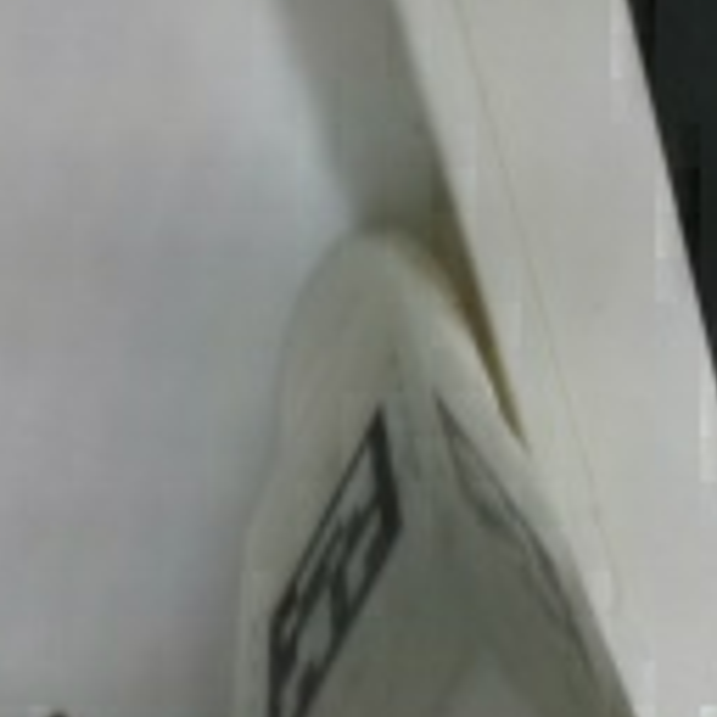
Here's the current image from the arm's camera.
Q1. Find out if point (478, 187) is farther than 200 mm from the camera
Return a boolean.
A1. false

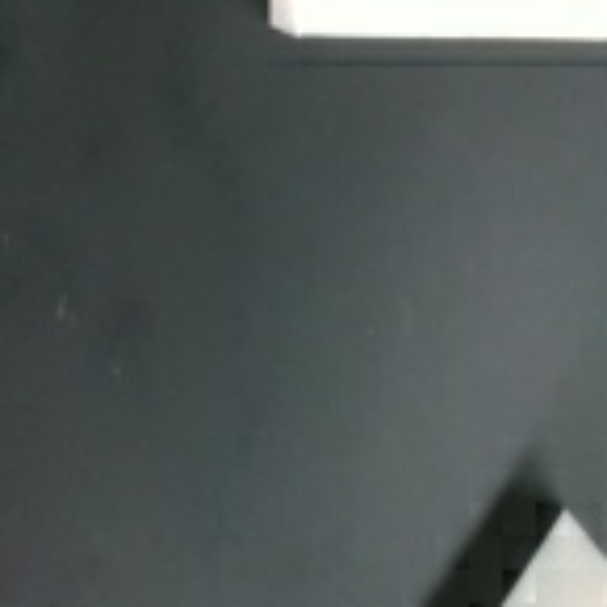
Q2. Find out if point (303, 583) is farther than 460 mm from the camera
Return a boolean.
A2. false

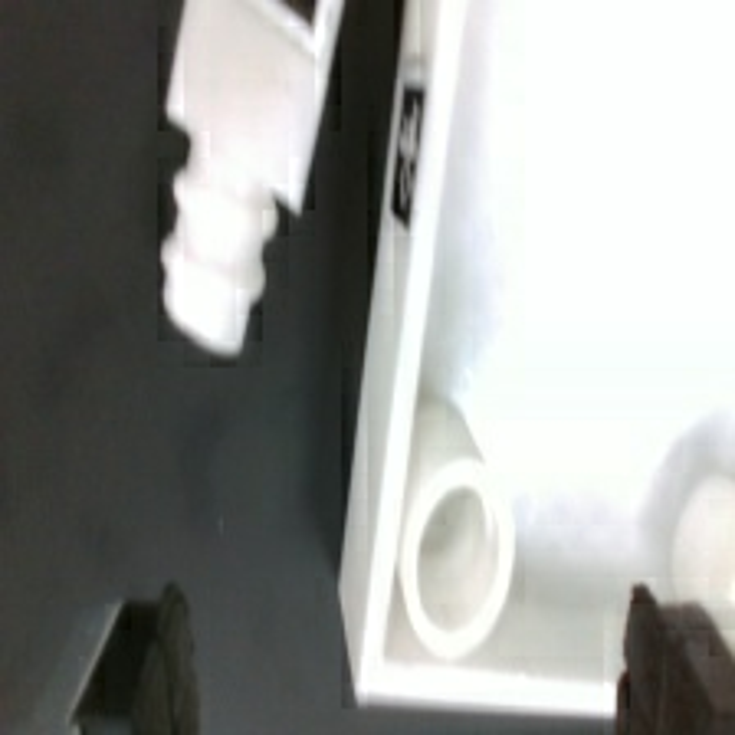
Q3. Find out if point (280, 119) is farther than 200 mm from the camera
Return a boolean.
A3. false

